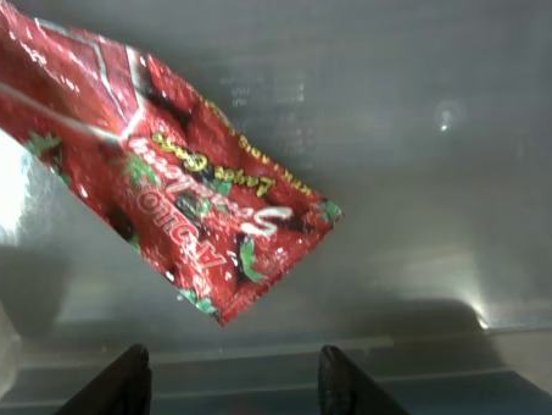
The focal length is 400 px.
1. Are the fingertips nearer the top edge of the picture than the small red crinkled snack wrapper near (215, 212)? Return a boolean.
false
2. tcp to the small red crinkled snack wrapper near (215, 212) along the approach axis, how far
roughly 4.1 centimeters
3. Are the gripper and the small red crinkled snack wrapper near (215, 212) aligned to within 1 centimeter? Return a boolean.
false
